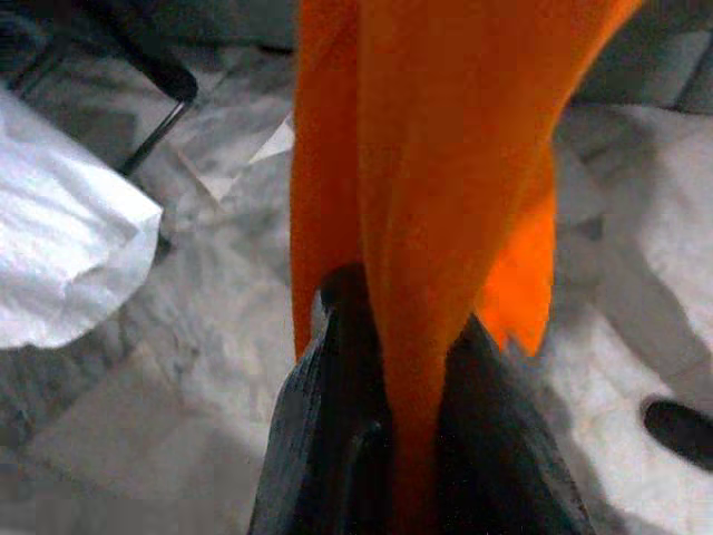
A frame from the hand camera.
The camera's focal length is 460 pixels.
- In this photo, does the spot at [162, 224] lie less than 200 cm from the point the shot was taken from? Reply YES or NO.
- YES.
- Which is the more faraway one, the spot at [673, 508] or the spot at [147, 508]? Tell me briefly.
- Farther: the spot at [147, 508]
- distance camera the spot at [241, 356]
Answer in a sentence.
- Its depth is about 85.4 cm.
